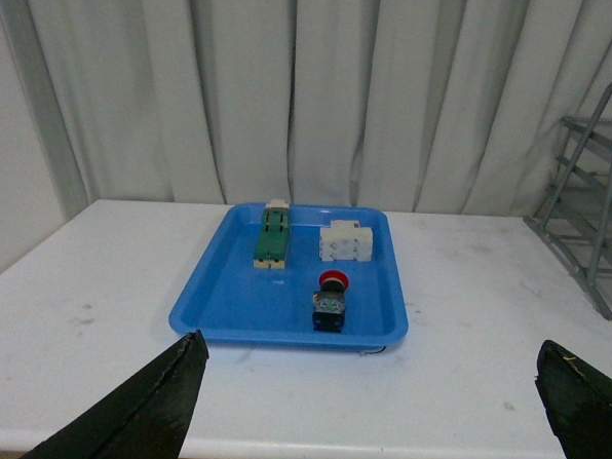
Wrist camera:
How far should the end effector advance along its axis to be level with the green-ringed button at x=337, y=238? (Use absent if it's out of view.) absent
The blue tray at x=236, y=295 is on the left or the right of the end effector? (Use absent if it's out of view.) The answer is left.
